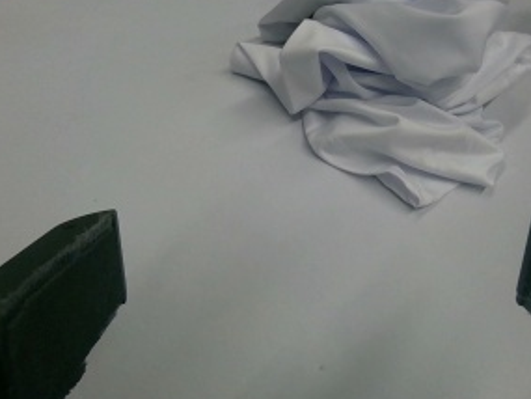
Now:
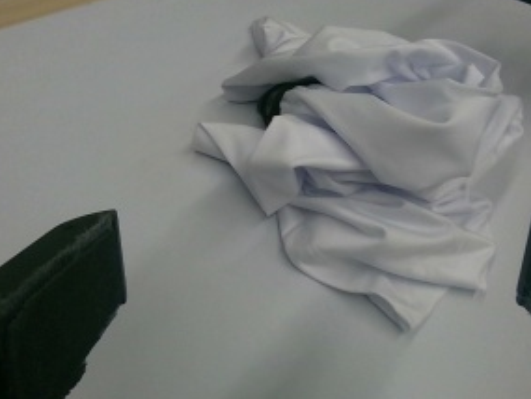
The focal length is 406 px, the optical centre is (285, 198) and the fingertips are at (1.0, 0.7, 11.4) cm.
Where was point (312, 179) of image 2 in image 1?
[336, 81]
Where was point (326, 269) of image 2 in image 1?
[345, 159]
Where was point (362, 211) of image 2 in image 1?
[378, 106]
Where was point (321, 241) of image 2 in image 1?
[340, 130]
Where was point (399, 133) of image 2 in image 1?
[413, 26]
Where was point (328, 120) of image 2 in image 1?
[351, 22]
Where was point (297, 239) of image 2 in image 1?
[319, 133]
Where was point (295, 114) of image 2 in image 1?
[323, 23]
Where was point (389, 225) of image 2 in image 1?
[402, 116]
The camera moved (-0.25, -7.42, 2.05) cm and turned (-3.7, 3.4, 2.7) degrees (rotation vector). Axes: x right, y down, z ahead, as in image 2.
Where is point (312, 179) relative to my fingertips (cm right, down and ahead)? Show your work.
Same point in image 1: (336, 81)
Lens distortion: small
With the camera's turn undone = (336, 81) rotated by (3.7, -3.4, -2.7) degrees = (306, 51)
Shift in y = 51 - 179 = -128 px
Pixels from centre = 51 - 198 = -147 px
Depth = (focal length * move down - pixels from centre * move ahead) / shift = (406 * (-7.42) - (-147) * 2.05) / (-128) = (-3012.52 - (-301.35)) / (-128) = -2711.17 / (-128) = 21.2 cm
Right of the camera = (x - centre x) * depth / focal length = (312 - 285) * 21.2 / 406 = 1.4 cm
Down from the camera = (y - centre y) * depth / focal length = (179 - 198) * 21.2 / 406 = -1.0 cm
From the fingertips = (right, down, depth) - fingertips = (1.4, -1.0, 21.2) - (1.0, 0.7, 11.4) = (0.4, -1.7, 9.8) cm
If I closed now, would that point be between the fingertips? no
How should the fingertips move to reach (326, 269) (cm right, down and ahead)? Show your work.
Same point in image 1: (345, 159)
Lens distortion: small
With the camera's turn undone = (345, 159) rotated by (3.7, -3.4, -2.7) degrees = (318, 130)
Shift in y = 130 - 269 = -139 px
Pixels from centre = 130 - 198 = -68 px
Depth = (focal length * move down - pixels from centre * move ahead) / shift = (406 * (-7.42) - (-68) * 2.05) / (-139) = (-3012.52 - (-139.4)) / (-139) = -2873.12 / (-139) = 20.7 cm
Right of the camera = (x - centre x) * depth / focal length = (326 - 285) * 20.7 / 406 = 2.1 cm
Down from the camera = (y - centre y) * depth / focal length = (269 - 198) * 20.7 / 406 = 3.6 cm
From the fingertips = (right, down, depth) - fingertips = (2.1, 3.6, 20.7) - (1.0, 0.7, 11.4) = (1.1, 2.9, 9.3) cm
If I closed now, would that point be between the fingertips? no
